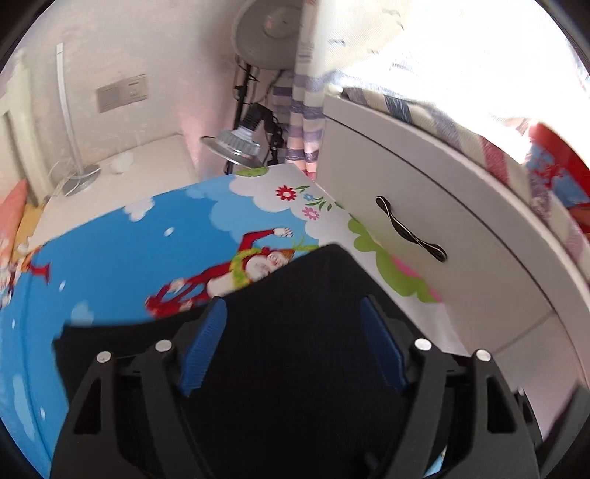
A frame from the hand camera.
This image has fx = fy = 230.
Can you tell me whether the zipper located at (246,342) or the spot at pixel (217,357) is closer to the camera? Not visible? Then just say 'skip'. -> skip
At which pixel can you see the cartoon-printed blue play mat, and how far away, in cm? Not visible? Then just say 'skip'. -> (122,258), 25.8 cm
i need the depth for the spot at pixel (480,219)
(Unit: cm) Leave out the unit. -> 17.6
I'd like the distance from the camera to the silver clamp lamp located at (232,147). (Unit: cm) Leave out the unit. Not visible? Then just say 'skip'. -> 49.3
